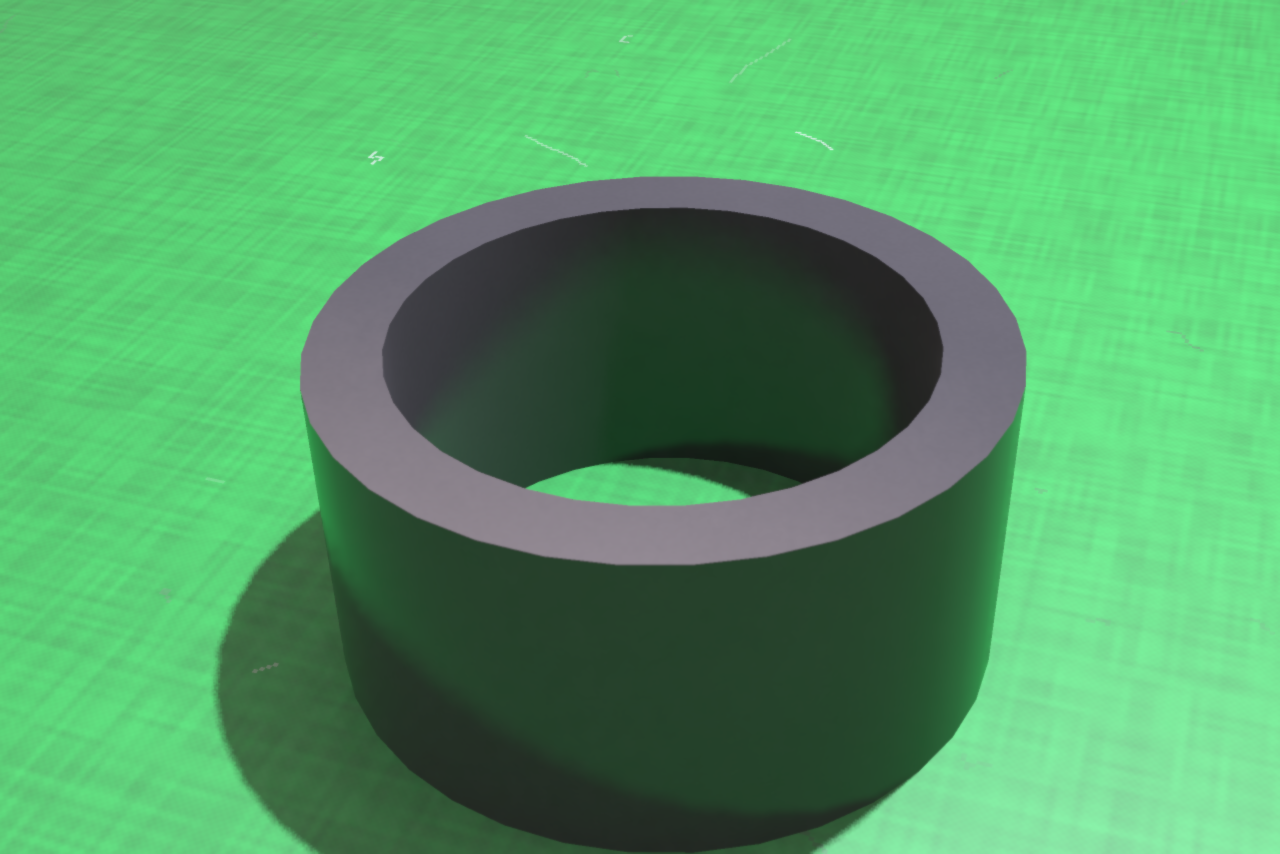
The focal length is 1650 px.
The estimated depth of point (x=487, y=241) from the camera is 9.8 inches.
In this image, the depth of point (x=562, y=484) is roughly 10.9 inches.
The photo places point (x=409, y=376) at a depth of 9.4 inches.
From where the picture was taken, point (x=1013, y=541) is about 10.3 inches away.
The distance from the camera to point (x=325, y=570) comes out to 10.2 inches.
